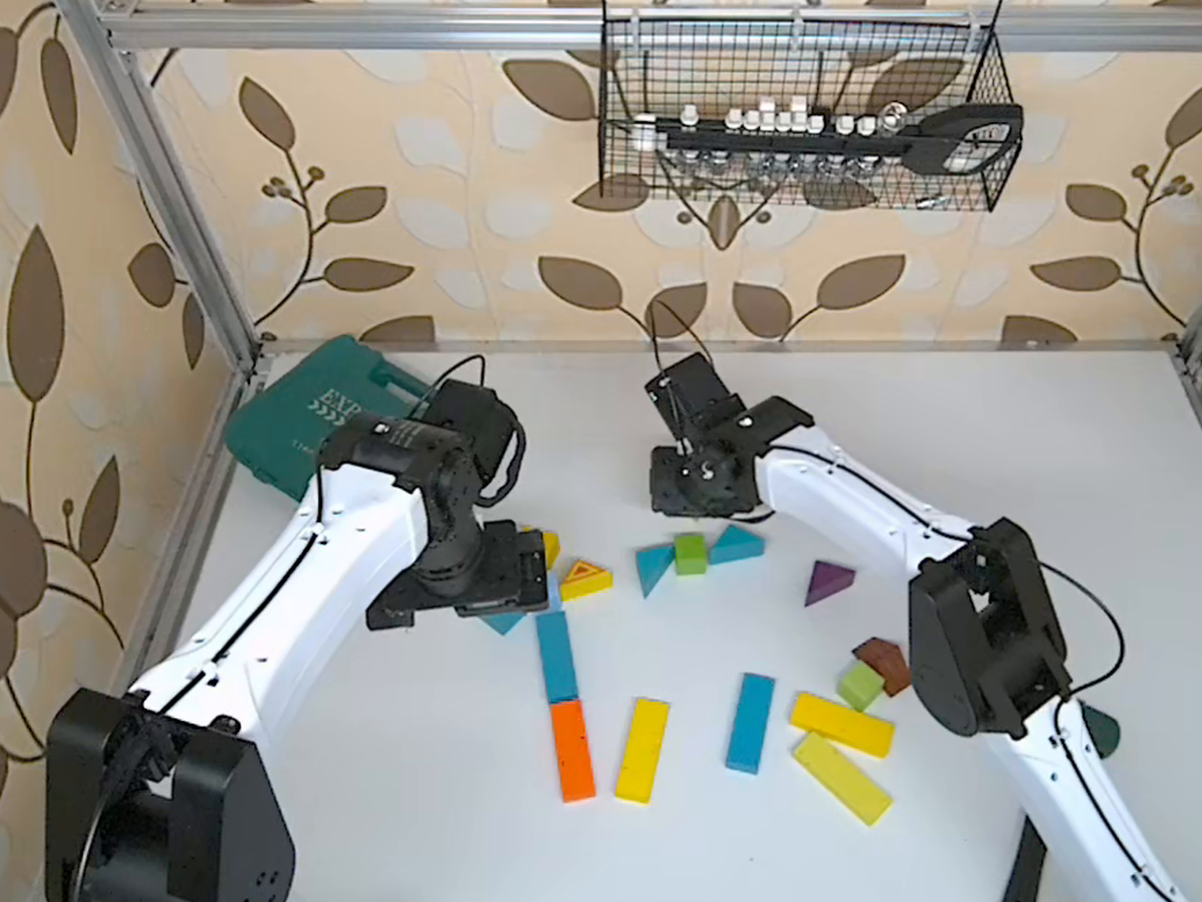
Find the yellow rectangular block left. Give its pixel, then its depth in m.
(642, 750), 0.904 m
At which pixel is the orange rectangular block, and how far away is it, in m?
(573, 757), 0.901 m
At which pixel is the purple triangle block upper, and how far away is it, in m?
(823, 582), 0.994 m
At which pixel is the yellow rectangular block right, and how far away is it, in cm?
(812, 714), 93.0 cm
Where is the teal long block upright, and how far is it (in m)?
(755, 708), 0.932 m
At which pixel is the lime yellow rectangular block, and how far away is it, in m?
(812, 750), 0.901 m
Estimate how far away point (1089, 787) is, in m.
0.662
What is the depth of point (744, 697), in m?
0.935
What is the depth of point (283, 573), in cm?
51.4
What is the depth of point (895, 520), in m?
0.698
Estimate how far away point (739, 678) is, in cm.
94.8
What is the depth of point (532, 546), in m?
0.798
